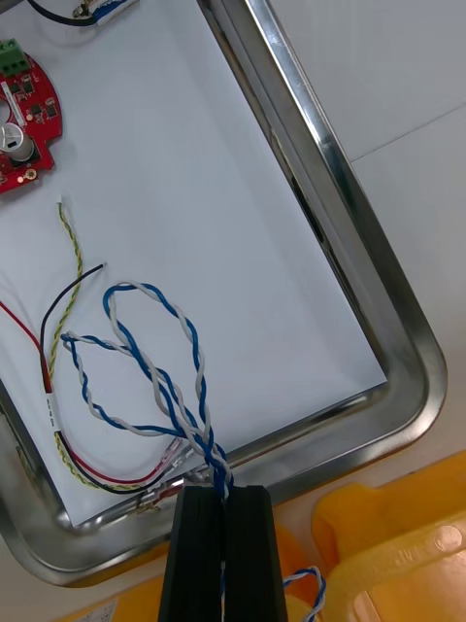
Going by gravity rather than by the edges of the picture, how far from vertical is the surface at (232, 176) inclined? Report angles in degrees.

about 89 degrees

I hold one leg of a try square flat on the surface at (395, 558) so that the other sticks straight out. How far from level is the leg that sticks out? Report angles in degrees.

about 88 degrees

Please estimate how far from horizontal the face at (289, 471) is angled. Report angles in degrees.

about 70 degrees

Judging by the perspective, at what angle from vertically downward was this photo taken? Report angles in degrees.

about 4 degrees

